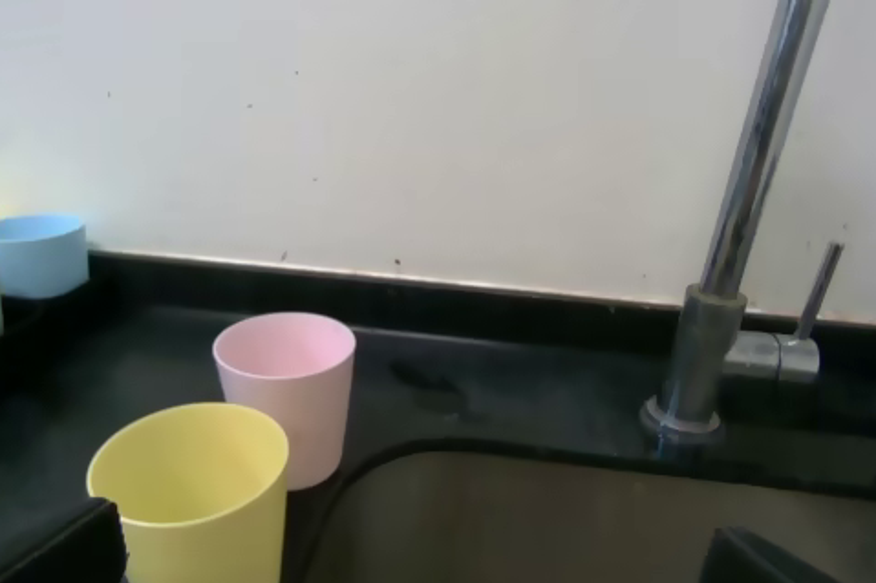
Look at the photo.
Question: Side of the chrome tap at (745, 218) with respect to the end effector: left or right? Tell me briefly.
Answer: Confirmed: right.

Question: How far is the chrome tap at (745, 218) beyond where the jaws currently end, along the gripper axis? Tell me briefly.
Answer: 277 millimetres or so.

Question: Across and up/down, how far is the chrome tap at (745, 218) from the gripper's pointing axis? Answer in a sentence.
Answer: Move 191 millimetres to the right and 30 millimetres down.

